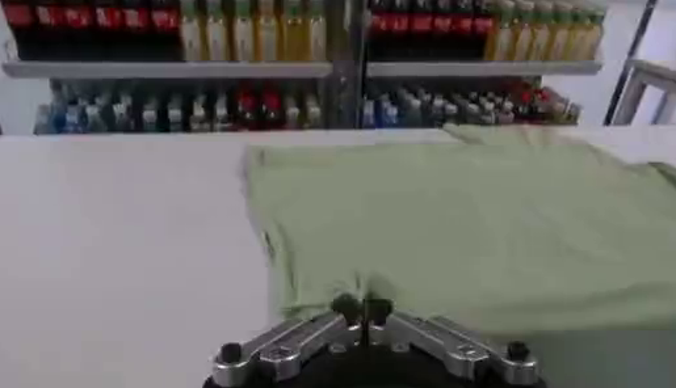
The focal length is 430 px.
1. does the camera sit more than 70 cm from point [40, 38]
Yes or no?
yes
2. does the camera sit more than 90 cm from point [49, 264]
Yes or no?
no
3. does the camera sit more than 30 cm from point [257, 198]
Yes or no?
yes
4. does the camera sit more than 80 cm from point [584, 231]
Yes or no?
no
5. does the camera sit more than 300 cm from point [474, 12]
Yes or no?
no
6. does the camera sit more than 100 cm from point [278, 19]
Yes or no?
yes
